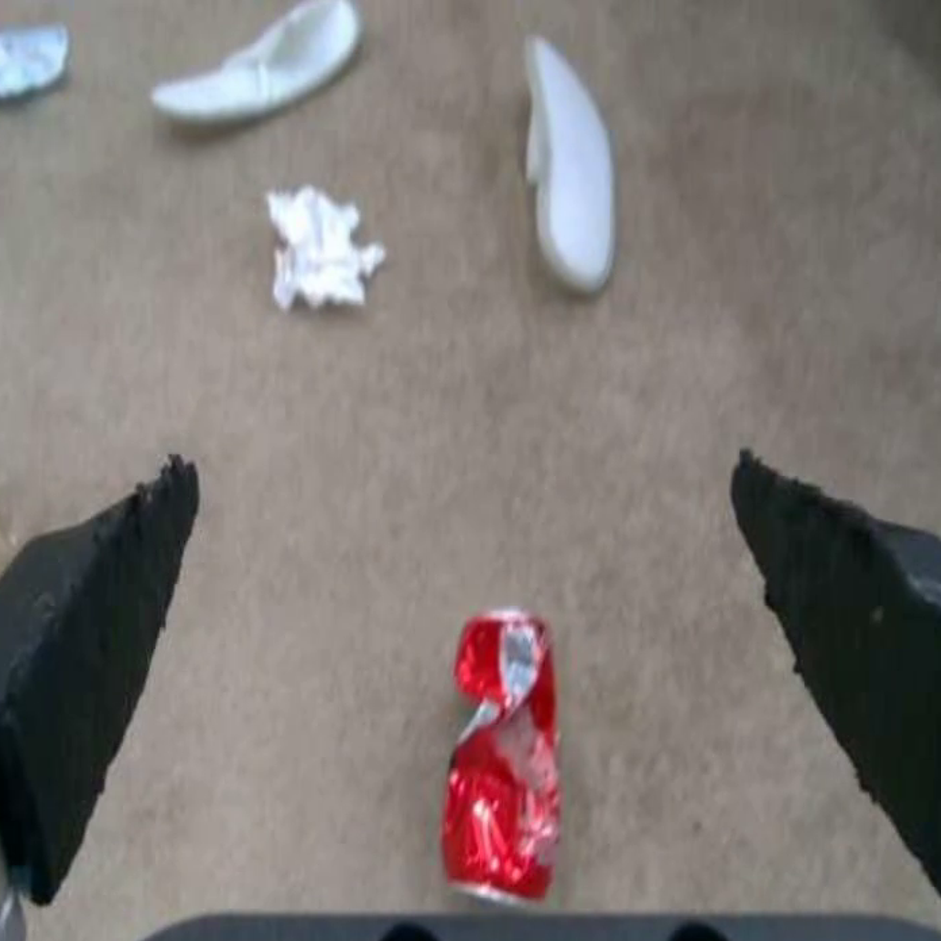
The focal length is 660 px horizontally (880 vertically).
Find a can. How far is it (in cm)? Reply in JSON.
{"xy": [503, 756], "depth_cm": 34.6}
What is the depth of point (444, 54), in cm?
79.0
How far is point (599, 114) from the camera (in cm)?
72.7
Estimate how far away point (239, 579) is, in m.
0.467
